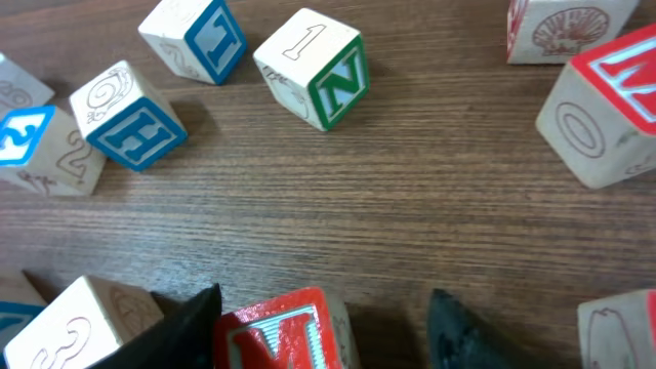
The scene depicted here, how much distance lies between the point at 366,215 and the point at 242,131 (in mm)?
71

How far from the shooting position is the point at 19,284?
0.135 meters

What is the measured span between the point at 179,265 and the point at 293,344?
0.246ft

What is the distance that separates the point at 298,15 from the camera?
0.431 feet

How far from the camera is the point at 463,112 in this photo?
13.1cm

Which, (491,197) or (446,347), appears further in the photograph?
(491,197)

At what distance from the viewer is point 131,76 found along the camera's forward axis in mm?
140

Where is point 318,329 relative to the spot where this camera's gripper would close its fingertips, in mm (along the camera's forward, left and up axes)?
(-23, 1, 3)

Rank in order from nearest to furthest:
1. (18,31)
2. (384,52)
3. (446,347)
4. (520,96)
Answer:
(446,347)
(520,96)
(384,52)
(18,31)

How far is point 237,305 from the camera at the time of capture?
0.117 meters

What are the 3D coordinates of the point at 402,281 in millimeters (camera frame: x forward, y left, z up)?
(108, -25, -32)

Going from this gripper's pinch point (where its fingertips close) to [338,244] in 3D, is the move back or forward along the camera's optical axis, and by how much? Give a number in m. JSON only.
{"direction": "forward", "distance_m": 0.024}

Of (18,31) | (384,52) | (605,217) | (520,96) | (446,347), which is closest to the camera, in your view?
(446,347)

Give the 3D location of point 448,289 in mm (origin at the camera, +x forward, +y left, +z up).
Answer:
(104, -39, -33)

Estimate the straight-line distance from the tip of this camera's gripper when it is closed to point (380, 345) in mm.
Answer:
24

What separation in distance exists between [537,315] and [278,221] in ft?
0.292

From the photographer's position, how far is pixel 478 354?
6.5cm

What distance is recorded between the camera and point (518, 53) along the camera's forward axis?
127 mm

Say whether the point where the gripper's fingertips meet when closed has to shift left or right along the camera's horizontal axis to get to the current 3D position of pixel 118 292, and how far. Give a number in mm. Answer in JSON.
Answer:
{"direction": "left", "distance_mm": 67}

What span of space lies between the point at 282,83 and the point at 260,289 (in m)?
0.077

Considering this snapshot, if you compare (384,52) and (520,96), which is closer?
(520,96)

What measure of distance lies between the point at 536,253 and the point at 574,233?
1.3 cm

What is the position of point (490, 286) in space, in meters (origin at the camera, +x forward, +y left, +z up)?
(0.101, -0.051, -0.032)

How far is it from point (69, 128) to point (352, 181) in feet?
0.411

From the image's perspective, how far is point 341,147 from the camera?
136mm

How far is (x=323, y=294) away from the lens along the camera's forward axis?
0.248ft

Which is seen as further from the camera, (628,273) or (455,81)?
(455,81)
